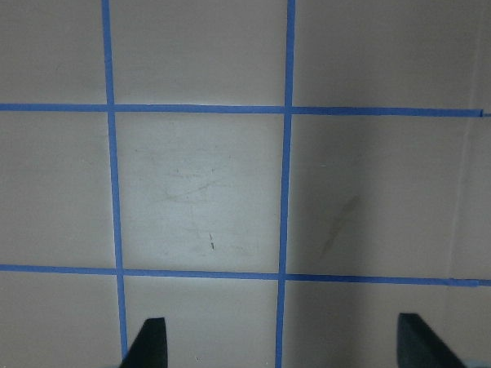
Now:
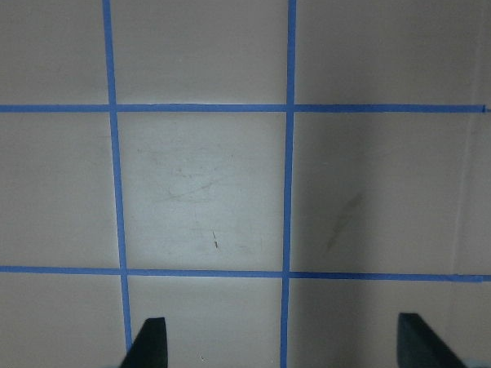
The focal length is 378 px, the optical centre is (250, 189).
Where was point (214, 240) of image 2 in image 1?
[211, 241]
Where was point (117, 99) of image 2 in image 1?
[115, 99]
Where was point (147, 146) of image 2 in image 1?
[144, 146]
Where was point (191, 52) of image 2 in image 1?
[189, 53]
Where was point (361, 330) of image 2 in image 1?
[357, 332]
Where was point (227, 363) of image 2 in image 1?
[222, 364]
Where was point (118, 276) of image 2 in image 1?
[114, 276]
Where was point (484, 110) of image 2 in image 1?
[481, 115]
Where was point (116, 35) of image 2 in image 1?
[114, 35]
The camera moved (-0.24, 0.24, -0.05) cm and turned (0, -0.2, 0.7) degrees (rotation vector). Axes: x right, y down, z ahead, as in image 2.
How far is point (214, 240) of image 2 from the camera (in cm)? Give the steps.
Same point in image 1: (211, 241)
Lens distortion: small
Without the rotation = (211, 241) rotated by (0, 0.2, -0.7) degrees = (213, 241)
Shift in x = 213 − 214 = -1 px, too small to triangulate
Depth ≈ 54.6 cm
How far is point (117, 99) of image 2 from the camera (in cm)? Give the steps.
Same point in image 1: (115, 99)
Lens distortion: small
Without the rotation = (115, 99) rotated by (0, 0.2, -0.7) degrees = (115, 101)
Shift in x = 115 − 117 = -2 px, too small to triangulate
Depth ≈ 51.1 cm
